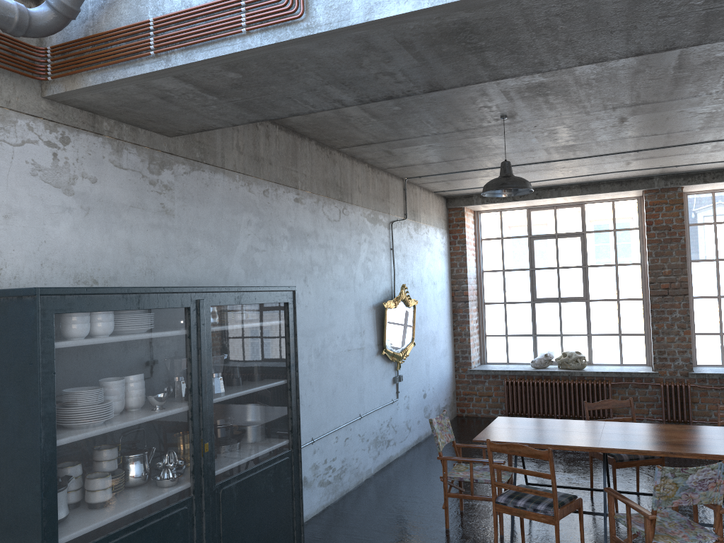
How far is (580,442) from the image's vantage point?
17.3 ft

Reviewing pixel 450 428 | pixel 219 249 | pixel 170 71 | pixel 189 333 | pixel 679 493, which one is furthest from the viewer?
pixel 450 428

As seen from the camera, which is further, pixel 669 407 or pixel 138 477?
pixel 669 407

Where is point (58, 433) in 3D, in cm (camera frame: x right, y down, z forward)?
(-145, 77, 299)

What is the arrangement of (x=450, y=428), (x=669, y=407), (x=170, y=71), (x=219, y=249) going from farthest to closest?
(x=669, y=407) > (x=450, y=428) > (x=219, y=249) > (x=170, y=71)

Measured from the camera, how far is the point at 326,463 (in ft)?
21.7

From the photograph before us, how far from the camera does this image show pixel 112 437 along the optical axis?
10.8 ft

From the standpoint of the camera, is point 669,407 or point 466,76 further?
point 669,407

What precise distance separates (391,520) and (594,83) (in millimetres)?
4415

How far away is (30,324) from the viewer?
2891 mm

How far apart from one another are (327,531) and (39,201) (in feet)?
12.9

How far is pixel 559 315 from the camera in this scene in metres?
11.2

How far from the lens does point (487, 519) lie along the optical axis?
6039 mm

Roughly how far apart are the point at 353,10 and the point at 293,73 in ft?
2.26

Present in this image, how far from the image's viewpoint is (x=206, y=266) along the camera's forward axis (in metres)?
4.95

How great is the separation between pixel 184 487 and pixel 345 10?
111 inches

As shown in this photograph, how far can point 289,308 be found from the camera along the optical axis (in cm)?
494

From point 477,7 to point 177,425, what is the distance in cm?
281

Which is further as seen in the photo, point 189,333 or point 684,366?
point 684,366

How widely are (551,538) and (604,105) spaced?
397 cm

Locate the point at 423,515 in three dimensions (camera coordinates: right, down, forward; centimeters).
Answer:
(61, 242, 620)

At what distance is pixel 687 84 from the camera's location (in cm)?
535

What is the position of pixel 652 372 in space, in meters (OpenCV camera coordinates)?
(4.53, 1.57, 9.79)
